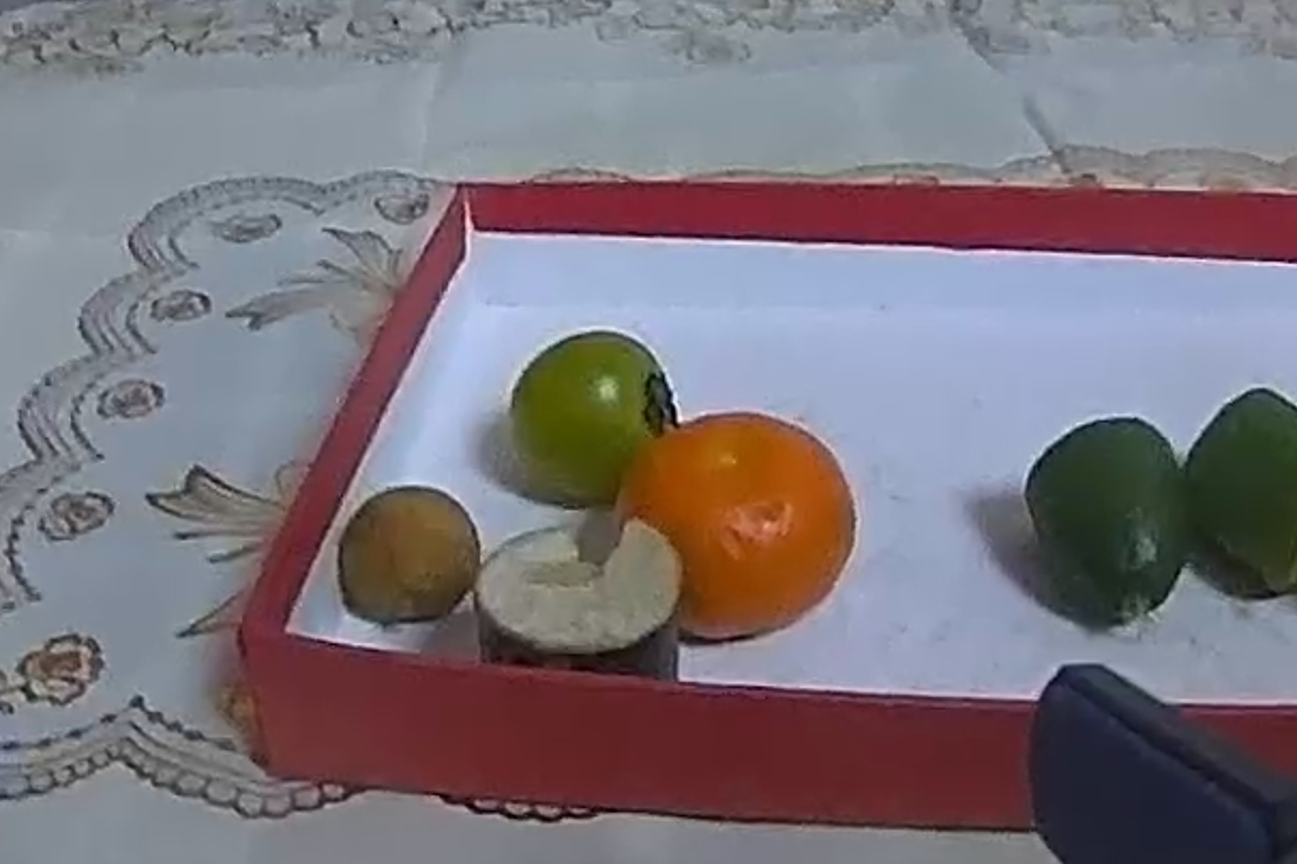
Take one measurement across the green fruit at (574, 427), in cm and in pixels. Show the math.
Real size ≈ 3.9 cm
Edges: (530, 492), (636, 339)
Size in pixels = √((636 − 530)² + (492 − 339)²) = 186 px
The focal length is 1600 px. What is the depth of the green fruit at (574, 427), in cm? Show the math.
Depth = focal length × real size ÷ size in pixels = 1600 × 3.9 ÷ 186 = 33.5 cm
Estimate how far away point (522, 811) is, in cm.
26.3
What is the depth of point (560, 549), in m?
0.272
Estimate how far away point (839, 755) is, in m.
0.241
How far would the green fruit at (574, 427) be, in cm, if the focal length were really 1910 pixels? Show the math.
Depth = focal length × real size ÷ size in pixels = 1910 × 3.9 ÷ 186 = 40.0 cm
